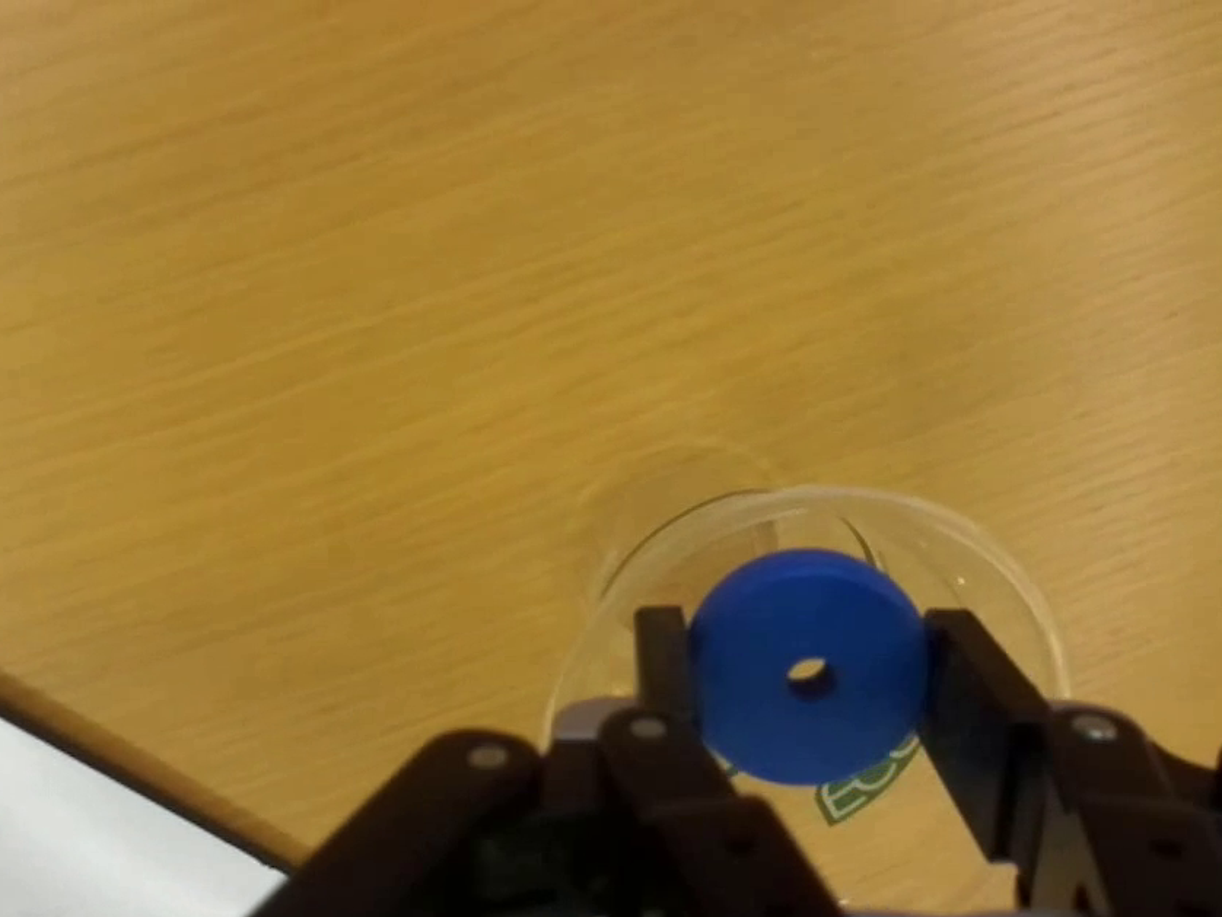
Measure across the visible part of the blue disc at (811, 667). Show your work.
Real span ≈ 3.7 cm
Opposite edges: (796, 550), (827, 782)
Apparent span = √((827 − 796)² + (782 − 550)²) = 234 px
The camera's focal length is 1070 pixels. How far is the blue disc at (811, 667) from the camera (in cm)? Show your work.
Depth = focal length × real span / apparent span = 1070 × 3.7 / 234 = 16.9 cm
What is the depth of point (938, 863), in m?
0.328
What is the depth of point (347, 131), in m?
0.245
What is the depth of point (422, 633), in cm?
28.3
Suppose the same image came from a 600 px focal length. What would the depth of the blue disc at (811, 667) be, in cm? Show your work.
Depth = focal length × real span / apparent span = 600 × 3.7 / 234 = 9.5 cm
